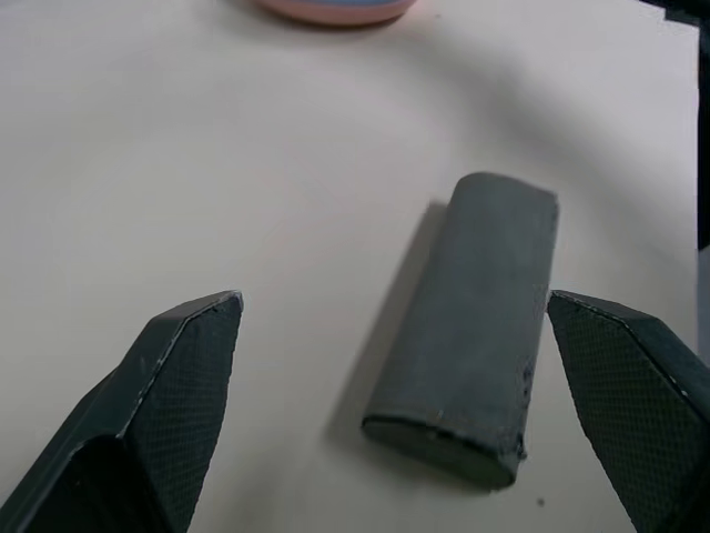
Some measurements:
Is the case more than 2.7 cm wide, edge to edge? (yes/no) Answer: Yes
At what distance from the camera does the case appear? Answer: 17.2 cm
